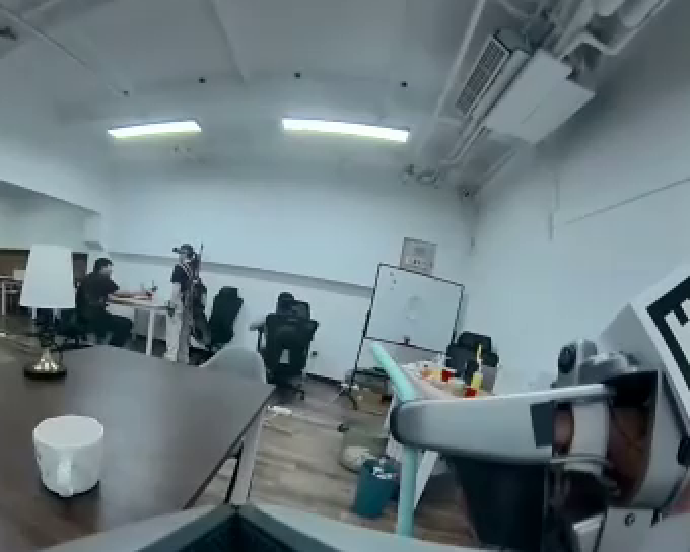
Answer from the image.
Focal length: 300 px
farther target (the point at 5,181, the cup @ 70,453) - the point at 5,181
distance from camera to the point at 417,165 - 420 cm
depth reading for the point at 457,266 - 448 cm
camera depth of the point at 242,120 - 372 cm
